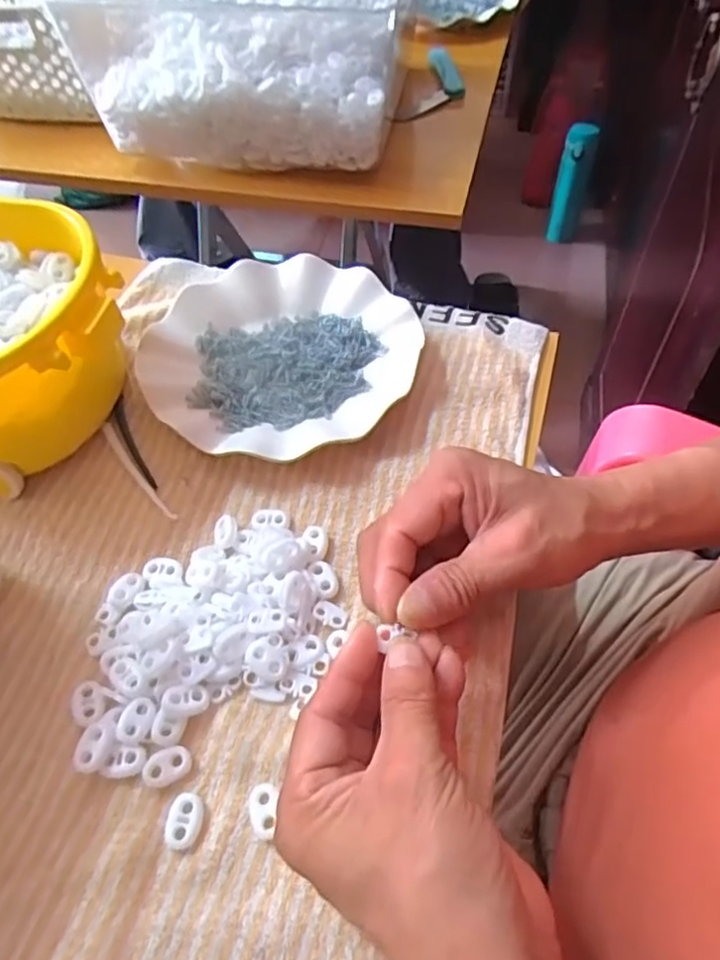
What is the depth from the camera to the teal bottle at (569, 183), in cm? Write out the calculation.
Opposite edges: (587, 122), (558, 243)
Physical span parallel to the image plane ≈ 25.4 cm
Apparent span = √((587 - 558)² + (243 - 122)²) = 124 px
Focal length ≈ 630 px
Depth = focal length · physical span / apparent span = 630 · 25.4 / 124 = 129.0 cm
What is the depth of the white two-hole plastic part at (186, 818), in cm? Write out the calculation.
Opposite edges: (192, 792), (177, 851)
Physical span parallel to the image plane ≈ 2.7 cm
Apparent span = √((192 - 177)² + (851 - 792)²) = 61 px
Depth = focal length · physical span / apparent span = 630 · 2.7 / 61 = 27.9 cm
